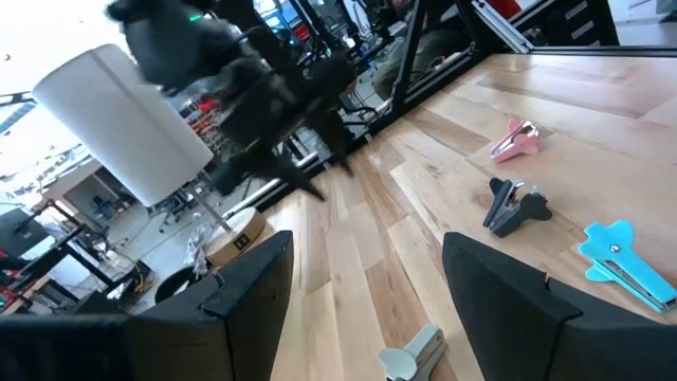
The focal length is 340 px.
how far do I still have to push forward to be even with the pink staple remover 28.0 cm
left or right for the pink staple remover Right
